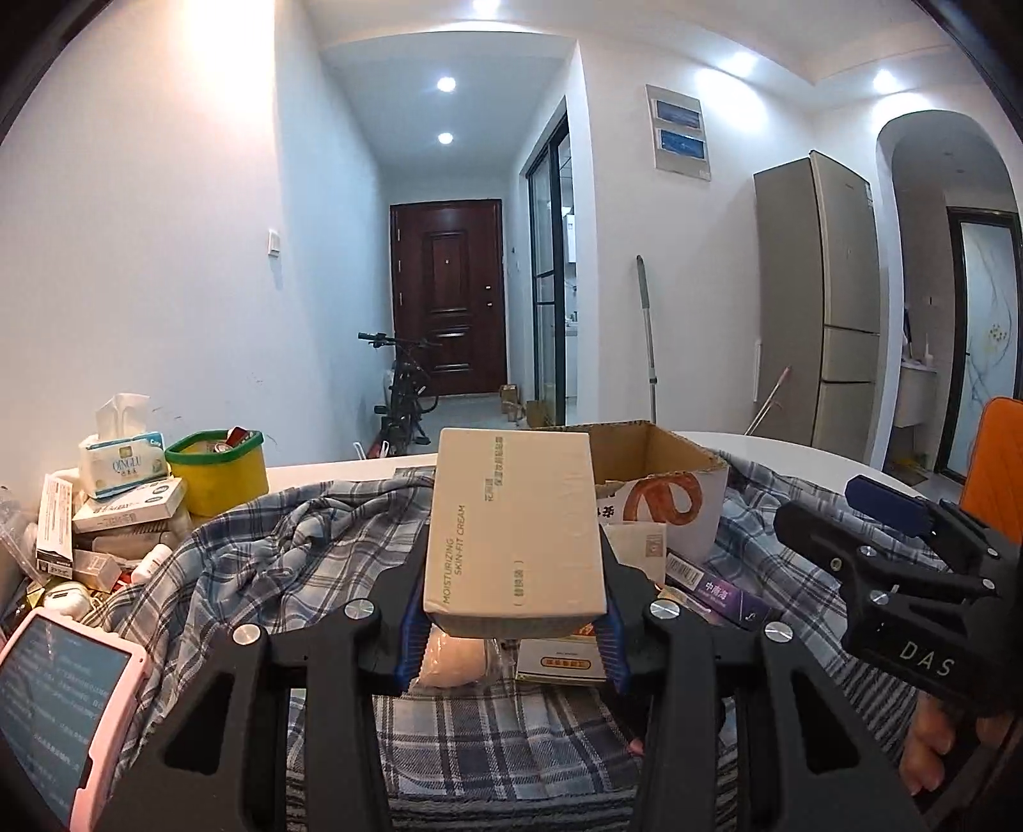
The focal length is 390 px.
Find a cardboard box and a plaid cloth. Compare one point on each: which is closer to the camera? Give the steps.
Cardboard box: pixel (513, 553), depth: about 8.8 cm
Plaid cloth: pixel (513, 755), depth: about 15.5 cm
Comparison: 8.8 < 15.5
Answer: cardboard box
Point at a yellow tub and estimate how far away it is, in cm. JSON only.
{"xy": [225, 480], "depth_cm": 37.5}
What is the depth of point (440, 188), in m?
3.559
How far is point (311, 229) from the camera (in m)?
1.466
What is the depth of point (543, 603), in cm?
8.1
